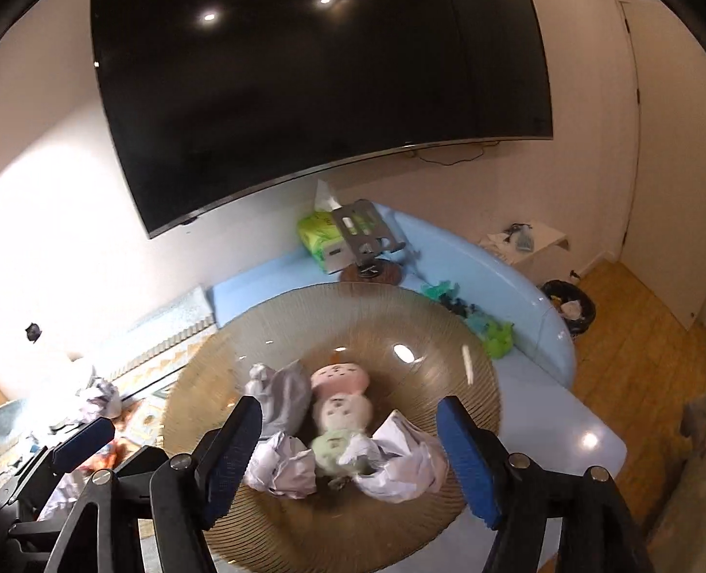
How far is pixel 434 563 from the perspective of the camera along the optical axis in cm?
13.4

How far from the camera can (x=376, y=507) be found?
16.6 cm

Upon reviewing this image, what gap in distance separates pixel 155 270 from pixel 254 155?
26.5 cm

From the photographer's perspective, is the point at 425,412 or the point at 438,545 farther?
the point at 425,412

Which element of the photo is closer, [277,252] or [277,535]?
[277,535]

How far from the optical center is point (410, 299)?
26.8 cm

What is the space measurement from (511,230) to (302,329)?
2.590 ft

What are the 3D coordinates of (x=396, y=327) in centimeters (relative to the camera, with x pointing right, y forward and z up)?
(4.0, 27.1, -3.8)

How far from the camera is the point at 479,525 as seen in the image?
0.151 metres

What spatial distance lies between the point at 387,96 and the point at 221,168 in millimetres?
265

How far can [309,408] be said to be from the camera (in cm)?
24.0

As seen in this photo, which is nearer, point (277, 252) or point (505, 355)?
point (505, 355)

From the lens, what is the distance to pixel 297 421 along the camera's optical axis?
0.734 ft

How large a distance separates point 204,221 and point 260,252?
0.386ft

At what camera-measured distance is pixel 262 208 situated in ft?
1.607

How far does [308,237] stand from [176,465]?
0.438 m

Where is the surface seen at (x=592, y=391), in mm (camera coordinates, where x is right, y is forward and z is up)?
(960, 849, -377)

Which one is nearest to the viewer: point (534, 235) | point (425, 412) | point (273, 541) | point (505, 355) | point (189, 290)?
point (273, 541)

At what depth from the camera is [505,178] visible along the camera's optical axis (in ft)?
2.382

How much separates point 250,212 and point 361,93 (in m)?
0.266

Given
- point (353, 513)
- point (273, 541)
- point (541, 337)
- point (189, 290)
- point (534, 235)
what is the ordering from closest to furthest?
point (273, 541) < point (353, 513) < point (541, 337) < point (189, 290) < point (534, 235)

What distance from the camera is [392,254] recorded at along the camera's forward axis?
0.451m

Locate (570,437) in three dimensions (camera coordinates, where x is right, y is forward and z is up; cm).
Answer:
(19.6, 18.8, -12.6)
